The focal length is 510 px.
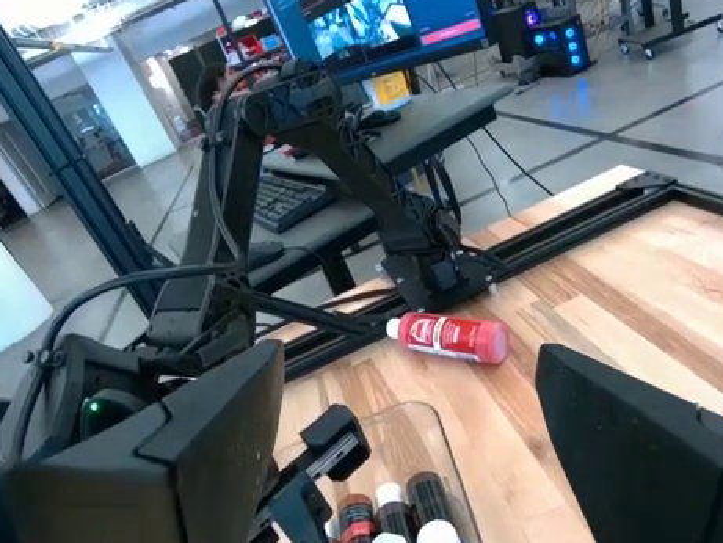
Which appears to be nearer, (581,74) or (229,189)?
(229,189)

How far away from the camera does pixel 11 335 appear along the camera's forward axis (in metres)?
4.025

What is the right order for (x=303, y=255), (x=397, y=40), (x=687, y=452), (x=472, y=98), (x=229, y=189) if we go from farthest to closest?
(x=472, y=98) → (x=397, y=40) → (x=303, y=255) → (x=229, y=189) → (x=687, y=452)

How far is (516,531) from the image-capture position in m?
0.419

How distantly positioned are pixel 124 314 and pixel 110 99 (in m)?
2.173

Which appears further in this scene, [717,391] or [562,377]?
[717,391]

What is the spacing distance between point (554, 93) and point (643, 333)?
4549mm

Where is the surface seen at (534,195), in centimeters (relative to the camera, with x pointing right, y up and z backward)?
(101.2, 44.5, -297.9)

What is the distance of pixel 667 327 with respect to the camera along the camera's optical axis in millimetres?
548

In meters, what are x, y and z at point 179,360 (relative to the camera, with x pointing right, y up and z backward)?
(-0.133, -0.065, -0.372)

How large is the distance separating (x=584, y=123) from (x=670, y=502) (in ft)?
13.407

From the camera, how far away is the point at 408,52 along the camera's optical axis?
105.0 cm

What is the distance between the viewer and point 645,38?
14.617 ft

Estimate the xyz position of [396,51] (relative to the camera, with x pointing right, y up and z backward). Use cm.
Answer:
(7.3, 46.7, -107.9)

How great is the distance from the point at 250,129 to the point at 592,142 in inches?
131.66

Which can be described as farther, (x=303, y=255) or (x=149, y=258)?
(x=303, y=255)

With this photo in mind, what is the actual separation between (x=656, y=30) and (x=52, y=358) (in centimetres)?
558.6

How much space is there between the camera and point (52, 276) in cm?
448.0

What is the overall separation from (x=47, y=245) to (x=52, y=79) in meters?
1.584

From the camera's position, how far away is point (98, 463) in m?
0.057

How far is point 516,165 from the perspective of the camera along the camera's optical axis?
11.212 feet

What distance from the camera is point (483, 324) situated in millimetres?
594

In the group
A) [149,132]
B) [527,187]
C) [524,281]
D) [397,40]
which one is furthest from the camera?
[149,132]
